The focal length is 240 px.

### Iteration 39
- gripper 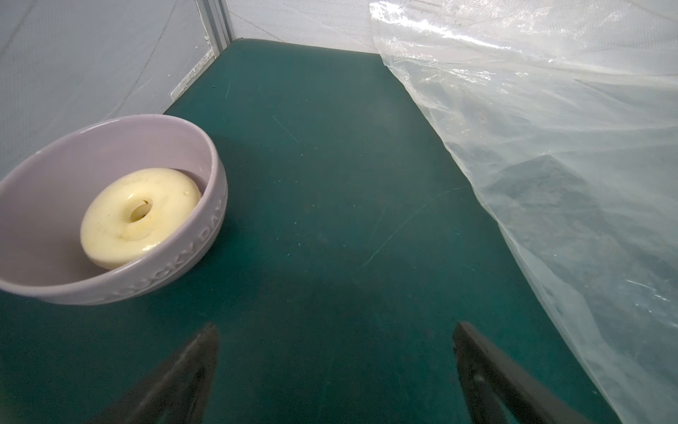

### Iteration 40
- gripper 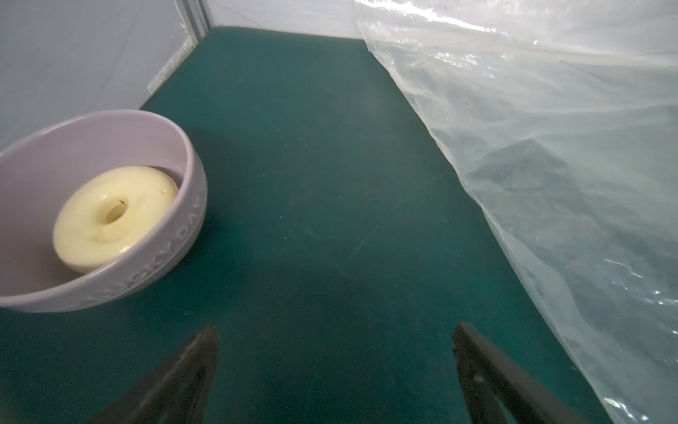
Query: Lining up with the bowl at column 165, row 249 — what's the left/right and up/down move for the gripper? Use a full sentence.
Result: The in-plane displacement between the gripper axis and the bowl at column 165, row 249 amounts to 9.3 centimetres to the left and 1.1 centimetres up.
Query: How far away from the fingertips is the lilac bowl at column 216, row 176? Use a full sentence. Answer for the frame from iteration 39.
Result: From the end effector fingertips to the lilac bowl at column 216, row 176 it is 11.3 centimetres.
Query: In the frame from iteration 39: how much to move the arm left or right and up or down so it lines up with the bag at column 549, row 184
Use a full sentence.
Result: Getting the TCP in line with the bag at column 549, row 184 takes 19.4 centimetres to the right and 0.8 centimetres up.
